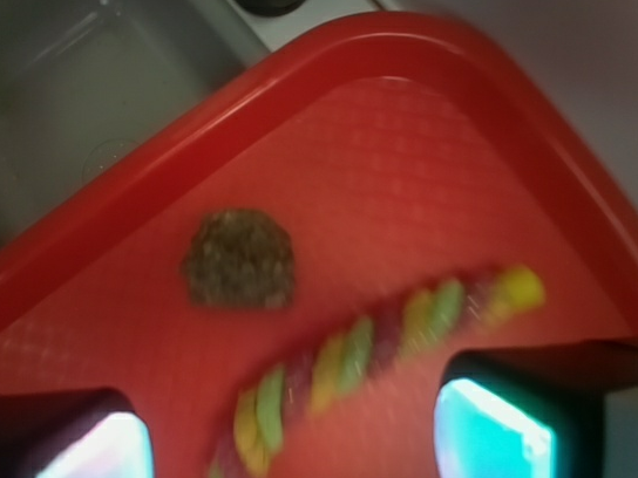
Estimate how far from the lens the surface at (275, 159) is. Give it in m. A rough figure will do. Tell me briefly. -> Depth: 0.14m.
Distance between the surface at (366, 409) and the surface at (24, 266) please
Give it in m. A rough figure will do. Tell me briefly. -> roughly 0.12m
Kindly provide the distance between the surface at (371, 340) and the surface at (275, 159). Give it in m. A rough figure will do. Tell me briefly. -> That's roughly 0.07m.
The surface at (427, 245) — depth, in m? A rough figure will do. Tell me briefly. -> Depth: 0.14m.
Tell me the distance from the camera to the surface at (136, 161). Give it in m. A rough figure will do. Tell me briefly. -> The surface at (136, 161) sits about 0.13m away.
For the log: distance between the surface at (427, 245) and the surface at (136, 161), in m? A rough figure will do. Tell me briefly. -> My estimate is 0.10m.
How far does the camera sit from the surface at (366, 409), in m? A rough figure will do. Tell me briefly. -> 0.12m from the camera.
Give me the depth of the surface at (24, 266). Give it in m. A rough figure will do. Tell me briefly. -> It's roughly 0.12m from the lens.
